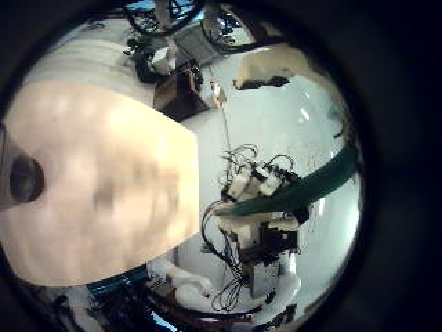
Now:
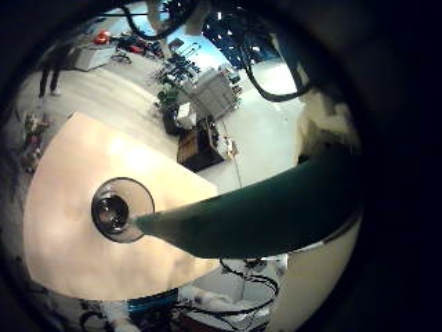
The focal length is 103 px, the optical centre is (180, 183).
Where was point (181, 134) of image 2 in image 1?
[158, 82]
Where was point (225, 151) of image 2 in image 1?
[211, 97]
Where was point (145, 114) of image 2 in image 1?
[114, 64]
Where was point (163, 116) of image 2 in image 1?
[136, 65]
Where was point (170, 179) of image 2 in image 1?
[116, 118]
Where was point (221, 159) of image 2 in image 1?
[206, 107]
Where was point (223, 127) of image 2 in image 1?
[209, 74]
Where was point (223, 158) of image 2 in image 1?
[208, 105]
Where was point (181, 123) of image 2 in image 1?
[157, 68]
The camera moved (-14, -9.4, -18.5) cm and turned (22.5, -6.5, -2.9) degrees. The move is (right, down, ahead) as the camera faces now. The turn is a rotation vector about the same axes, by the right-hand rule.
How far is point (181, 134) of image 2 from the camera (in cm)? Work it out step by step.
In image 1: (158, 82)
Lens distortion: too large to triangulate
Depth ≈ 205.7 cm
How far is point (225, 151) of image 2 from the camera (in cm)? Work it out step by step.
In image 1: (211, 97)
Lens distortion: too large to triangulate
Depth ≈ 136.4 cm
